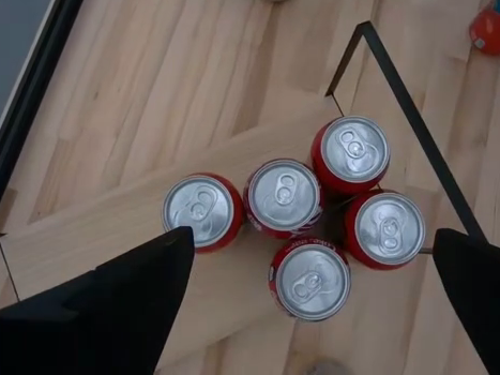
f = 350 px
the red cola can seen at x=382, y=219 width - 2.4 in
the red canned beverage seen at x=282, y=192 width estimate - 2.4 in
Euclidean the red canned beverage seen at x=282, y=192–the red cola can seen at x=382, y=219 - 3.1 in
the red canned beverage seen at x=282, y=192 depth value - 10.5 in
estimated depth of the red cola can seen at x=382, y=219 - 10.4 in
